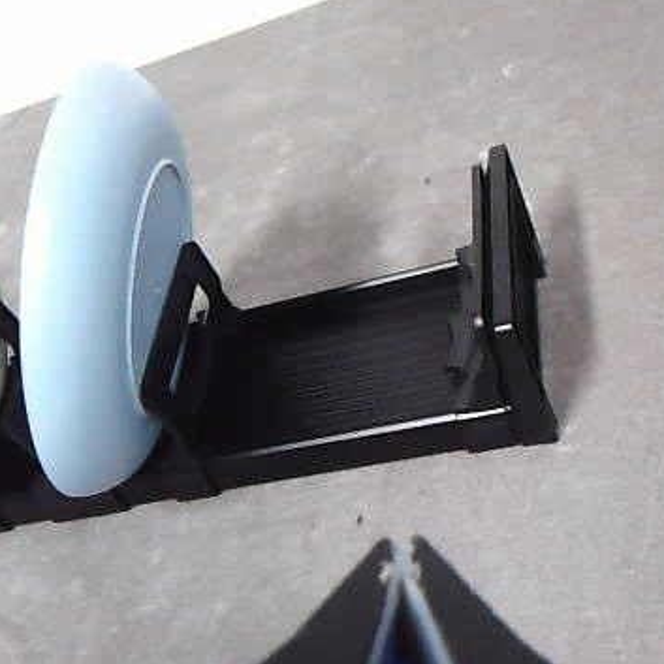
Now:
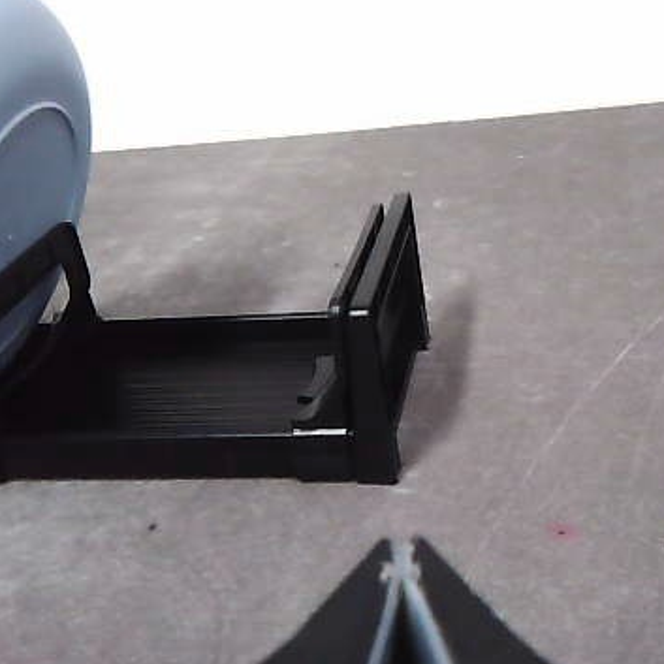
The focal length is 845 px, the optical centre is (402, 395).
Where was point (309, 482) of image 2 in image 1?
[479, 452]
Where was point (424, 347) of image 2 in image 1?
[542, 274]
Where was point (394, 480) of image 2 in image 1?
[554, 438]
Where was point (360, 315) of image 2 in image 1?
[505, 330]
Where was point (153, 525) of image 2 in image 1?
[360, 518]
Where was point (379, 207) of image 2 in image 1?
[479, 172]
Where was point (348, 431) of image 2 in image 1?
[507, 407]
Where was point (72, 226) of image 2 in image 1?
[193, 243]
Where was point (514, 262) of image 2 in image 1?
[606, 141]
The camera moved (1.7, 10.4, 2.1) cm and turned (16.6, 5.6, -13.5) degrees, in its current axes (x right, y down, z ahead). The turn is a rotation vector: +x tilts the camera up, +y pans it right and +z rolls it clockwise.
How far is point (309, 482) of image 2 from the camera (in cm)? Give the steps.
Match in image 1: (479, 452)
Lens distortion: small
Without the rotation = (479, 452) rotated by (-16.6, -5.6, 13.5) degrees = (352, 715)
Parallax in y = 715 − 482 = 233 px
Pixels from centre = 715 − 395 = 320 px
Depth = (focal length × move down − pixels from centre × move ahead) ÷ parallax = (845 × 10.4 − 320 × 2.1) ÷ 233 = (8788 − 672) ÷ 233 = 8116 ÷ 233 = 34.8 cm
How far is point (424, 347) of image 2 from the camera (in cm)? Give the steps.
Match in image 1: (542, 274)
Lens distortion: small
Without the rotation = (542, 274) rotated by (-16.6, -5.6, 13.5) degrees = (454, 545)
Parallax in y = 545 − 347 = 198 px
Pixels from centre = 545 − 395 = 150 px
Depth = (focal length × move down − pixels from centre × move ahead) ÷ parallax = (845 × 10.4 − 150 × 2.1) ÷ 198 = (8788 − 315) ÷ 198 = 8473 ÷ 198 = 42.8 cm
